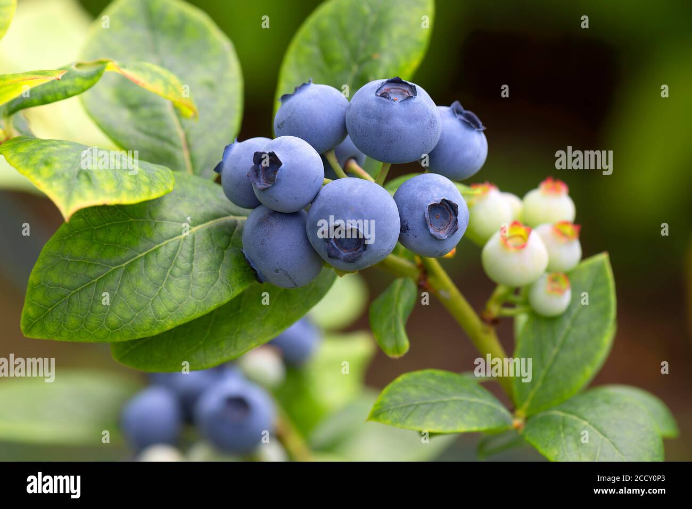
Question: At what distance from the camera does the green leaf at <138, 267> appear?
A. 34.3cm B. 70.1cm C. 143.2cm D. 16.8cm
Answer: D

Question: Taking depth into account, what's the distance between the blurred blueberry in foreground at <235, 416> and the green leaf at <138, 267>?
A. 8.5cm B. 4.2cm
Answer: A

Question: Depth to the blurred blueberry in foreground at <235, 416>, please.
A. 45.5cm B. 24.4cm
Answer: B

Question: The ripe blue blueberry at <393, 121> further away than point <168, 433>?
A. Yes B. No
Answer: B

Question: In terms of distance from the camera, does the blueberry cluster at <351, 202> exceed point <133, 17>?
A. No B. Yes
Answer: A

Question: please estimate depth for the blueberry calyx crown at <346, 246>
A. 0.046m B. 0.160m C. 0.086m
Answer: B

